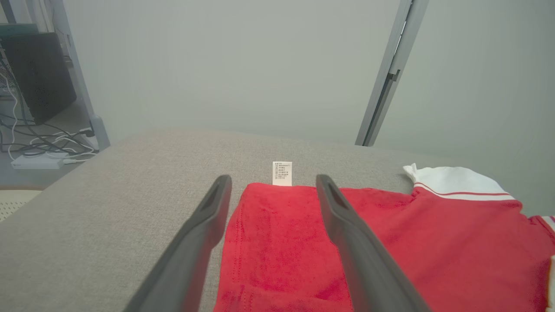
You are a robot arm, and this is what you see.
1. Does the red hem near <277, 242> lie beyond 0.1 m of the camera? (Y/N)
Y.
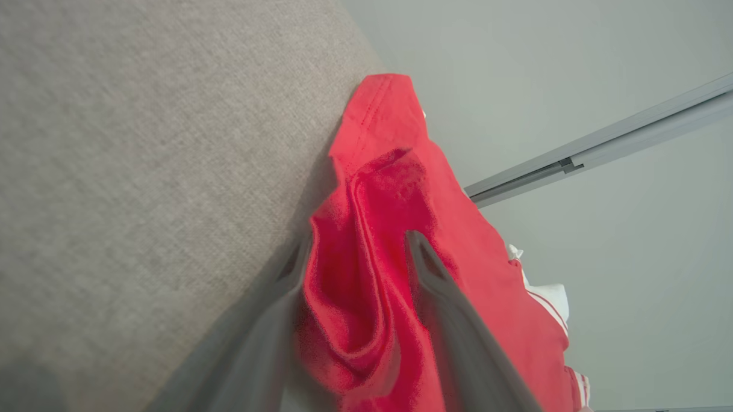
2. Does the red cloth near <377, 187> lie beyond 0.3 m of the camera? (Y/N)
N.
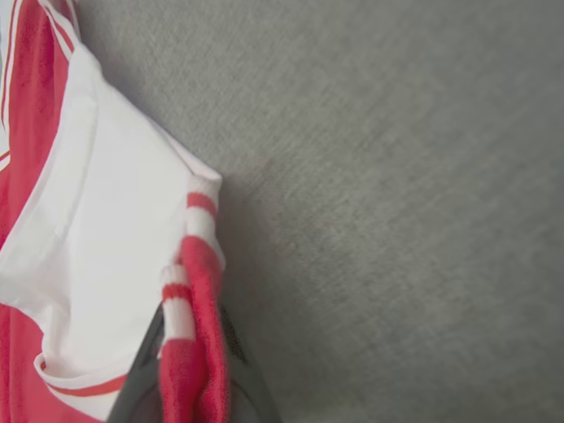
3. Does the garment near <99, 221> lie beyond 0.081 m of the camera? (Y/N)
Y.
